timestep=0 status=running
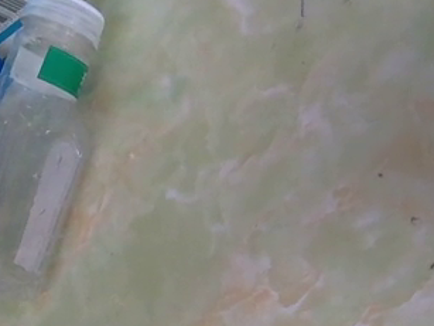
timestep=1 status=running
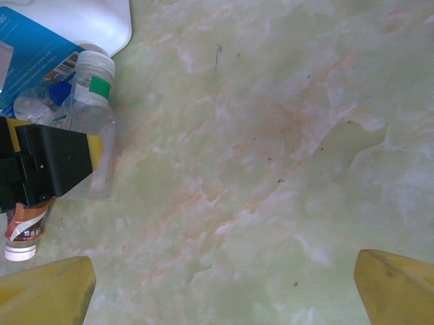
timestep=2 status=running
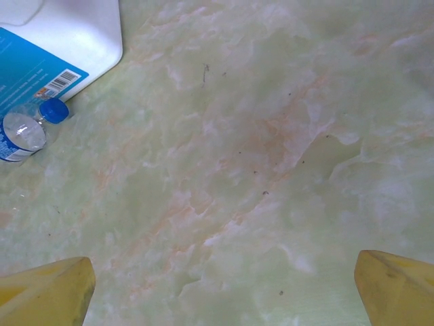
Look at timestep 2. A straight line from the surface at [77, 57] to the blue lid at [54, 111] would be 7.9 centimetres long.
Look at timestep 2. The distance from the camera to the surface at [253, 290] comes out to 19.5 centimetres.
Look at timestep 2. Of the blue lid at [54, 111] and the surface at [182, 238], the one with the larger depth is the blue lid at [54, 111].
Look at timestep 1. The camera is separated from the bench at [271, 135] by 20.8 centimetres.
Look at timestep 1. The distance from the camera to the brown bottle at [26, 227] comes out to 32.1 centimetres.
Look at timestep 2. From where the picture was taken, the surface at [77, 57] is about 30.6 centimetres away.
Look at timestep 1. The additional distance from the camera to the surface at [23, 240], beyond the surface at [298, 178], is 13.3 centimetres.
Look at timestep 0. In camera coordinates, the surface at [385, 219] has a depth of 20.2 centimetres.
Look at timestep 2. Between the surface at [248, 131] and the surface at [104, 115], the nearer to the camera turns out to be the surface at [248, 131].
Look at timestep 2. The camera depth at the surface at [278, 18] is 23.7 centimetres.
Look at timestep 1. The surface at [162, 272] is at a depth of 23.8 centimetres.
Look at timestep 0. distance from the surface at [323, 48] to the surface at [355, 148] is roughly 5.0 centimetres
